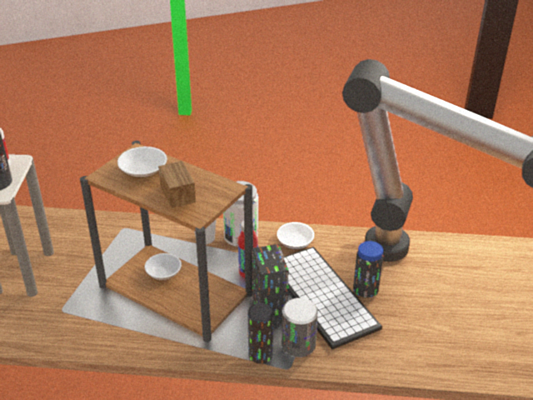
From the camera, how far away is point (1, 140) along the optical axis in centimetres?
153.5

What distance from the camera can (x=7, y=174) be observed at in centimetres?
157.8

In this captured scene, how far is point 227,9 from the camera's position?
5.04 metres

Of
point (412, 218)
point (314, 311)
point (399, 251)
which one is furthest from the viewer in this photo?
point (412, 218)

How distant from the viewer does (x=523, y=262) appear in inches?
71.78

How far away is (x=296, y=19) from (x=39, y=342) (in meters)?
3.76

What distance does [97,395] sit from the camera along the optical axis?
251.6 centimetres

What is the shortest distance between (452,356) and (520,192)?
2.06 m

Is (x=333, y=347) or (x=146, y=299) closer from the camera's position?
(x=333, y=347)

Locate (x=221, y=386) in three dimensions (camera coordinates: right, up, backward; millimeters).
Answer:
(-153, -640, -2549)

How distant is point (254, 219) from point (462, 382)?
62.0 cm

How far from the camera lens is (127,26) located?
15.957ft

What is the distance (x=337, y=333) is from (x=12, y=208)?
0.74 metres

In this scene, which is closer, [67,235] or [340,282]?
[340,282]

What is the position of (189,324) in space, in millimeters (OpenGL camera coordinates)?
(-170, -275, -1636)

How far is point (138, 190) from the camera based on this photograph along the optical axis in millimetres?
1528

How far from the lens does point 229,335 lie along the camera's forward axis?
1.63 metres
